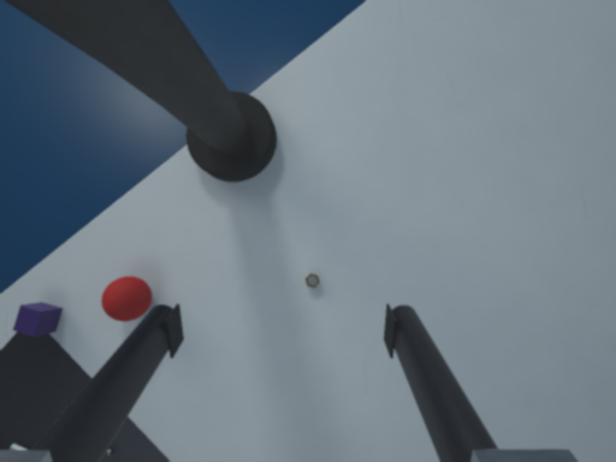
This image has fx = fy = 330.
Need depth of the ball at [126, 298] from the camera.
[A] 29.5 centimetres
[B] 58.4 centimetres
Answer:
A
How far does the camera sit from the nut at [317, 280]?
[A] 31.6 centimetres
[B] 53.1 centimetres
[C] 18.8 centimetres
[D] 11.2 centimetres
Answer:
A
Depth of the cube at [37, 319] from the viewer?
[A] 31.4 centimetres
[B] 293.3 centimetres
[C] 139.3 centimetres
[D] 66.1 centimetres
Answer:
A
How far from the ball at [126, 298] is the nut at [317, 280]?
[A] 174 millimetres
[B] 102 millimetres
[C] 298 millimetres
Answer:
A
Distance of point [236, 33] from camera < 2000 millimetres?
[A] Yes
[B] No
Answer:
A
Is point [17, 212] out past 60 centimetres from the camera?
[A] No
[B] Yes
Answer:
B
